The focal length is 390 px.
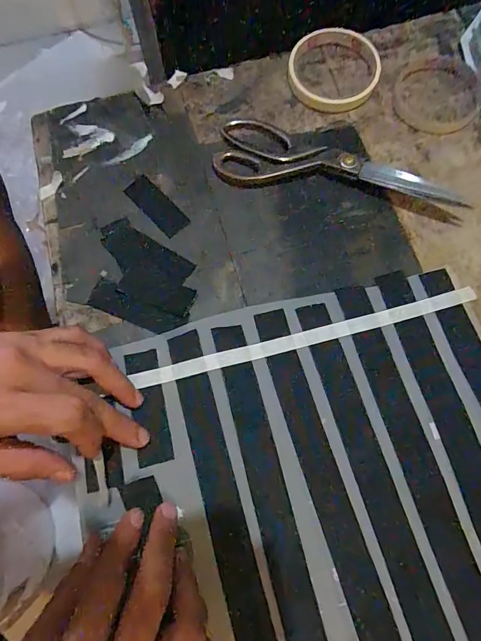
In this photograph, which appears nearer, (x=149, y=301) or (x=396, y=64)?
(x=149, y=301)

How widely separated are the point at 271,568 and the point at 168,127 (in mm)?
383

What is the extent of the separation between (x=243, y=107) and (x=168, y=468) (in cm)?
34.0

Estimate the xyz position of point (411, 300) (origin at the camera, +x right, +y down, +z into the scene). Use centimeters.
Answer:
(14.2, -1.7, 32.8)

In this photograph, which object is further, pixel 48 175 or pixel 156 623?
pixel 48 175

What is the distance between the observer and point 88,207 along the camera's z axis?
35.0cm

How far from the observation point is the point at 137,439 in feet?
0.908

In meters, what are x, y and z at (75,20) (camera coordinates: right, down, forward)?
(-0.405, -0.736, 0.936)

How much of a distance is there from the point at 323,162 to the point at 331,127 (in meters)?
0.056

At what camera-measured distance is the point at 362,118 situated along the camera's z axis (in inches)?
15.10

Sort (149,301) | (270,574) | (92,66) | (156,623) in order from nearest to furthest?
(156,623)
(270,574)
(149,301)
(92,66)

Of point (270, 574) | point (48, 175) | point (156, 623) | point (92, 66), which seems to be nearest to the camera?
point (156, 623)

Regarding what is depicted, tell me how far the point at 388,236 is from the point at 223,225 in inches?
5.78

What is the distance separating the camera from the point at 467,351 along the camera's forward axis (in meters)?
0.316

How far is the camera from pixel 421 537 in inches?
11.18

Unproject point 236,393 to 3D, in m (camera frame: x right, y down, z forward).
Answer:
(-0.003, 0.056, 0.301)

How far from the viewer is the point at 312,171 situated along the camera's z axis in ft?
1.165

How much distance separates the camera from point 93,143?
1.219 ft

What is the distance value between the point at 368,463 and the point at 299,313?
0.415 feet

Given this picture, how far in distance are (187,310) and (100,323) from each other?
7.1 cm

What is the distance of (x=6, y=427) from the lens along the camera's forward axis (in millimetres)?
210

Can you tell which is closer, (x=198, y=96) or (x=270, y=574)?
(x=270, y=574)

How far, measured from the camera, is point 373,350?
1.040ft
